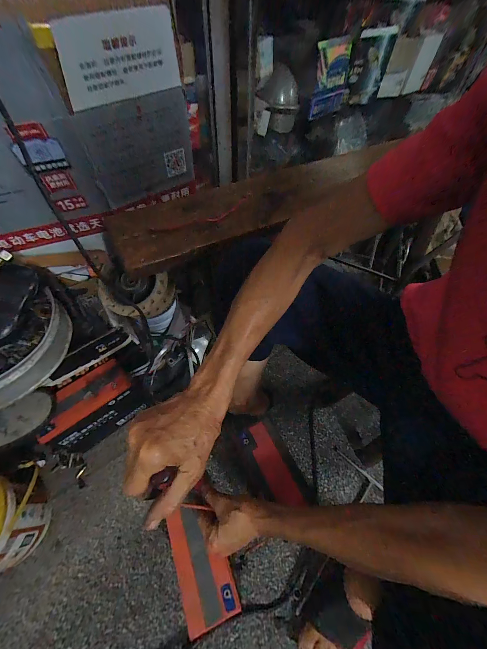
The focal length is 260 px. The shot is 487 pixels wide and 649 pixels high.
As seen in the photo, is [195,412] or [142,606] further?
[142,606]

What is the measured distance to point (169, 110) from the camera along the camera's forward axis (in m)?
0.462

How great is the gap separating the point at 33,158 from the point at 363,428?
2.854 feet

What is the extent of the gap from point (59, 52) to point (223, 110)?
1.086 feet

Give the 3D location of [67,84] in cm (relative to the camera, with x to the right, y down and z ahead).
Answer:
(-24.1, -32.8, 35.2)

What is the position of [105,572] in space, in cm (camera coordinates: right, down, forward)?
(-26.9, 48.3, 50.1)

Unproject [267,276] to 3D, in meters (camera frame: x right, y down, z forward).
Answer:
(0.027, -0.053, 0.286)

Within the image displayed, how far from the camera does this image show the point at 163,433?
9.13 inches

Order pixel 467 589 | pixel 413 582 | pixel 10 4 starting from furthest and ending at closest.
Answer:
pixel 10 4 > pixel 413 582 > pixel 467 589

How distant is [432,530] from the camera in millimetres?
236

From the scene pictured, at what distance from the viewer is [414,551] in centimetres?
23.3

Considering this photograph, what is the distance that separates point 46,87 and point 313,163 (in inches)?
19.97

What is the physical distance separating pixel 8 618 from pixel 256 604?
1.485ft

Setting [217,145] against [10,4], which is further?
[217,145]

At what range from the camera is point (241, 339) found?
0.276 meters

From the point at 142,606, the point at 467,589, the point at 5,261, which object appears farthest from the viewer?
the point at 142,606

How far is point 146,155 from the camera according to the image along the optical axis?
486 mm

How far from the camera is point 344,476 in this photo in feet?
2.005

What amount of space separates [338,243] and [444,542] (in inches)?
11.72

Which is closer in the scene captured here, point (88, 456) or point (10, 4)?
point (10, 4)

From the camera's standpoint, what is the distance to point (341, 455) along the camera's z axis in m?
0.636

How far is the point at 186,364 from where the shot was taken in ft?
2.382

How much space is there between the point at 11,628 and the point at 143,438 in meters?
0.600
